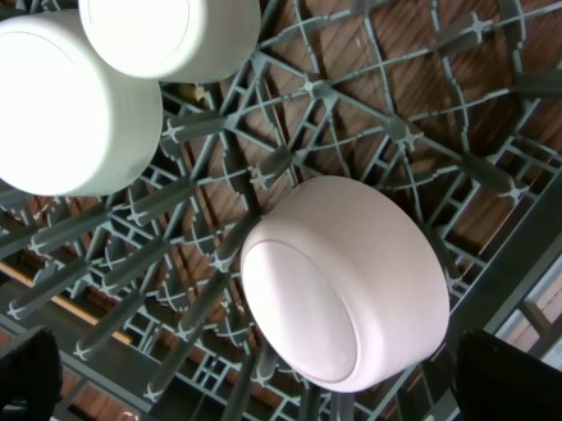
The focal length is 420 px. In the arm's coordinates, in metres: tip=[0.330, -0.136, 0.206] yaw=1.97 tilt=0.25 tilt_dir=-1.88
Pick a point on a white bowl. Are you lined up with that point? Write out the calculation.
White bowl: at (62, 117)
Spot straight below the gripper: (304, 203)
Error right in the picture ≈ -0.130 m
Error up in the picture ≈ 0.042 m
Picture right, in the arm's axes = (cos(yaw), sin(yaw)) = (cos(1.97), sin(1.97)) = (-0.389, 0.921)
Picture up, in the arm's axes = (-sin(yaw), cos(yaw)) = (-0.921, -0.389)
Move = error right · picture right + error up · picture up = -0.130 · (-0.389, 0.921) + 0.042 · (-0.921, -0.389) = (0.012, -0.136) m
Goal = tip + move = (0.330, -0.136) + (0.012, -0.136) = (0.342, -0.272) m
Distance to move = √(0.012² + (-0.136)²) = 0.137 m
Lined up (within 0.02 m)? 0.137 ≥ 0.02, so no
